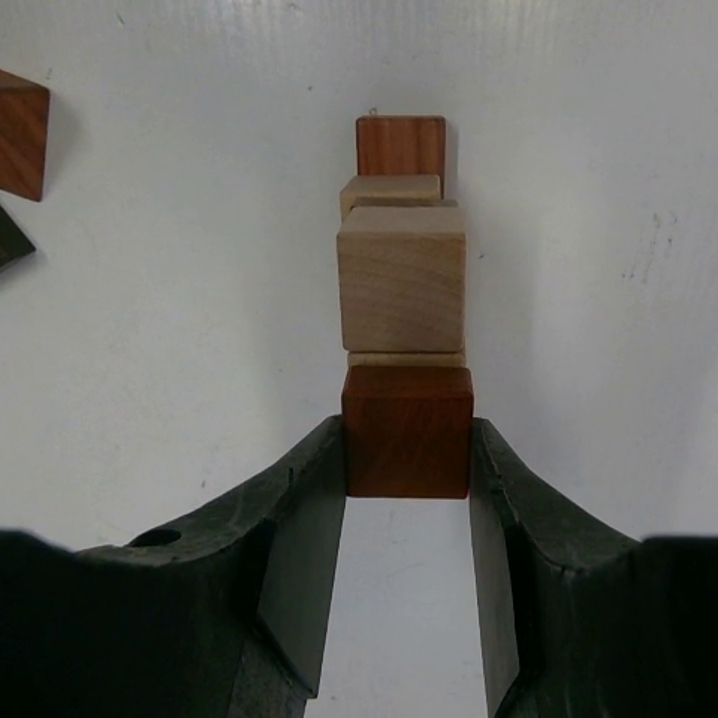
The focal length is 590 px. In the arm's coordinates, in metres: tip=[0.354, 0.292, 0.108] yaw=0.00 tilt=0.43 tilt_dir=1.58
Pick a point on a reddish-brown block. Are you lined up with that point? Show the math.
Reddish-brown block: pixel (407, 431)
Going straight down, the gripper lands at: (408, 429)
Offset right in the picture ≈ 0.001 m
Offset up in the picture ≈ 0.006 m
Picture right, in the arm's axes = (cos(yaw), sin(yaw)) = (cos(0.00), sin(0.00)) = (1.000, 0.000)
Picture up, in the arm's axes = (-sin(yaw), cos(yaw)) = (0.000, 1.000)
Move = offset right × picture right + offset up × picture up = 0.001 × (1.000, 0.000) + 0.006 × (0.000, 1.000) = (0.001, 0.006) m
Target = tip + move = (0.354, 0.292) + (0.001, 0.006) = (0.355, 0.298) m
Distance to move = √(0.001² + 0.006²) = 0.006 m
Lined up (within 0.02 m)? 0.006 < 0.02, so yes
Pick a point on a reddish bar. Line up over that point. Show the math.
Reddish bar: pixel (401, 147)
Going straight down, the gripper lands at: (408, 429)
Offset right in the picture ≈ -0.005 m
Offset up in the picture ≈ 0.059 m
Picture right, in the arm's axes = (cos(yaw), sin(yaw)) = (cos(0.00), sin(0.00)) = (1.000, 0.000)
Picture up, in the arm's axes = (-sin(yaw), cos(yaw)) = (0.000, 1.000)
Move = offset right × picture right + offset up × picture up = -0.005 × (1.000, 0.000) + 0.059 × (0.000, 1.000) = (-0.005, 0.059) m
Target = tip + move = (0.354, 0.292) + (-0.005, 0.059) = (0.349, 0.351) m
Distance to move = √((-0.005)² + 0.059²) = 0.059 m
Lined up before moving (within 0.02 m)? 0.059 ≥ 0.02, so no
